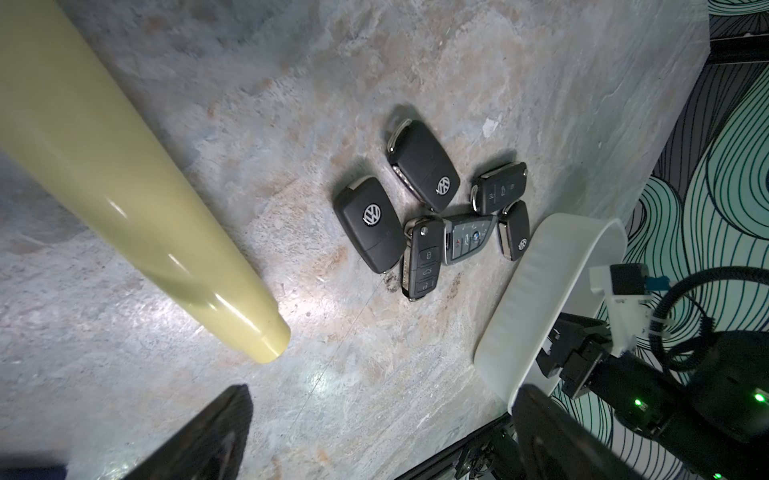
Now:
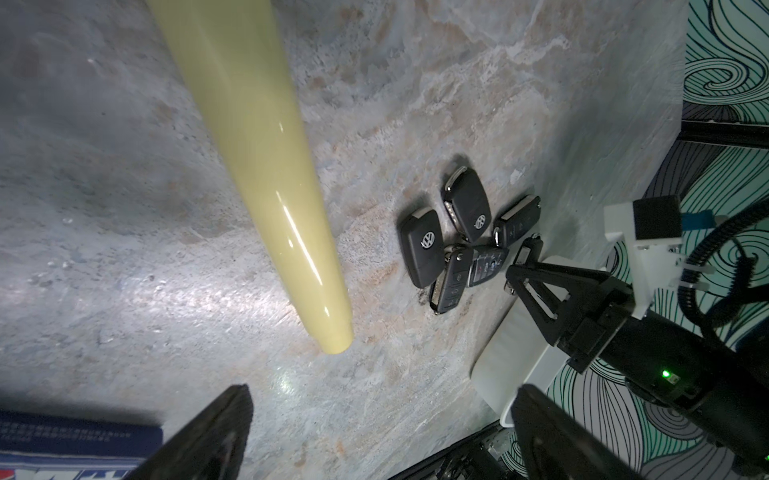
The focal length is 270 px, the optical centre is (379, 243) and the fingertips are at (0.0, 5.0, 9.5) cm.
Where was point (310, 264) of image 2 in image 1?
[183, 269]
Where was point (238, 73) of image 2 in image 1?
out of view
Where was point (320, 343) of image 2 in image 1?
[246, 352]
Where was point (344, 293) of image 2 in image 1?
[265, 293]
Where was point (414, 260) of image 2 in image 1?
[360, 241]
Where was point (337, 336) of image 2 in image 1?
[264, 343]
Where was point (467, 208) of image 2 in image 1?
[420, 170]
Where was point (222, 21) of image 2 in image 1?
out of view
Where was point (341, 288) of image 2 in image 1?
[259, 288]
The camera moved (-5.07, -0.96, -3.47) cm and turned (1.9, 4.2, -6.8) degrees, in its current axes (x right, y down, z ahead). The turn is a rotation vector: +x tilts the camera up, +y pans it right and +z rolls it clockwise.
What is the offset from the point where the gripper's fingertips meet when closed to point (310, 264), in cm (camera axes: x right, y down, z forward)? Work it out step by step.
Same point in image 1: (183, 269)
Lens distortion: small
Without the rotation = (183, 269) rotated by (-1.9, -4.2, 6.8) degrees = (148, 254)
Parallax in x = 148 − 310 = -162 px
Pixels from centre = 148 − 379 = -231 px
Depth = (focal length × move right − pixels from centre × move ahead) / parallax = (270 × (-5.07) − (-231) × (-3.47)) / (-162) = (-1368.9 − 801.57) / (-162) = -2170.47 / (-162) = 13.4 cm
Right of the camera = (x − centre x) × depth / focal length = (310 − 379) × 13.4 / 270 = -3.4 cm
Down from the camera = (y − centre y) × depth / focal length = (264 − 243) × 13.4 / 270 = 1.0 cm
From the fingertips = (right, down, depth) − fingertips = (-3.4, 1.0, 13.4) − (0.0, 5.0, 9.5) = (-3.4, -4.0, 3.9) cm
Is that point where the fingertips would close? no
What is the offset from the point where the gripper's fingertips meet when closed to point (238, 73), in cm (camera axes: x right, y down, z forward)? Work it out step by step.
Same point in image 1: out of view, so can't triangulate
Estimated depth ≈ 8.7 cm
Right of the camera ≈ -4.6 cm
Down from the camera ≈ -5.2 cm
From the fingertips = (right, down, depth) − fingertips = (-4.6, -5.2, 8.7) − (0.0, 5.0, 9.5) = (-4.6, -10.2, -0.8) cm
Is that point where the fingertips would close? no
